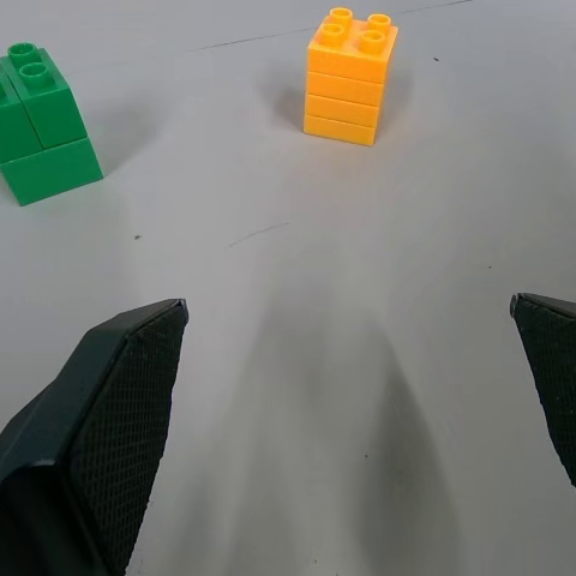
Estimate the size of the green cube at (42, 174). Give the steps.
Actual span ≈ 3.5 cm
Opposite edges: (10, 185), (95, 157)
Span in pixels = √((95 - 10)² + (185 - 157)²) = 89 px
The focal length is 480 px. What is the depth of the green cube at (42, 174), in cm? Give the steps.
Depth = focal length · actual span / span in pixels = 480 · 3.5 / 89 = 18.9 cm
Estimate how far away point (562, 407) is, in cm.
8.2
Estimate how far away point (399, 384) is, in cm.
14.9
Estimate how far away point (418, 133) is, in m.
0.243
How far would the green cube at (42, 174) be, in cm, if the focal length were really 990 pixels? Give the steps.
Depth = focal length · actual span / span in pixels = 990 · 3.5 / 89 = 38.9 cm
